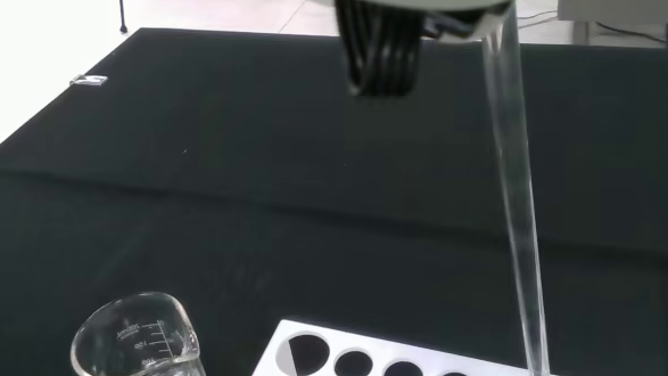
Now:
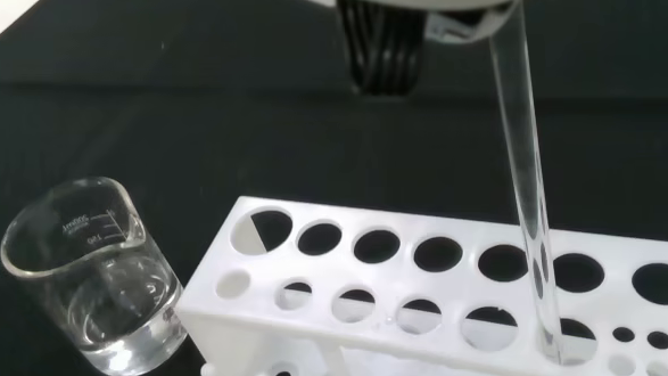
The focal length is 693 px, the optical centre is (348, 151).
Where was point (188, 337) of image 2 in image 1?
out of view
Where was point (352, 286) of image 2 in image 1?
out of view
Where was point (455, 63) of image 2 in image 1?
[452, 194]
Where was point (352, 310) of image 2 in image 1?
out of view
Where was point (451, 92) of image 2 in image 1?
[448, 222]
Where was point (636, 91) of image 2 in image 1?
[608, 237]
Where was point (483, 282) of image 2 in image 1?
out of view
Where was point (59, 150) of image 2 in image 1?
[87, 246]
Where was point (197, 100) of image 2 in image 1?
[217, 207]
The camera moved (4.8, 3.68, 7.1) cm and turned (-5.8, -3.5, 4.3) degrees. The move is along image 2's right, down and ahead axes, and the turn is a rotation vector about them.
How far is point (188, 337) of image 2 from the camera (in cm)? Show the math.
In image 1: out of view, so can't triangulate
Depth ≈ 40.9 cm
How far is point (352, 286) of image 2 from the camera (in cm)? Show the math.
In image 1: out of view, so can't triangulate
Depth ≈ 30.2 cm
